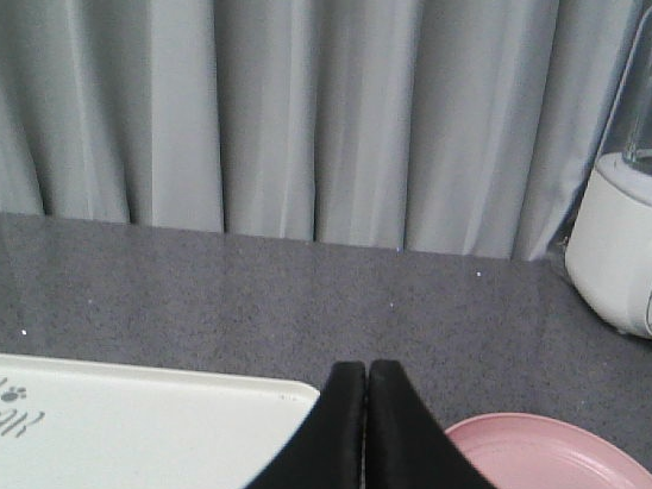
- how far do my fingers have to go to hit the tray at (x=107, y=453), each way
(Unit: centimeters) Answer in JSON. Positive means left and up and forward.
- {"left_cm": 19.7, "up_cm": -23.7, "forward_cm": 27.6}
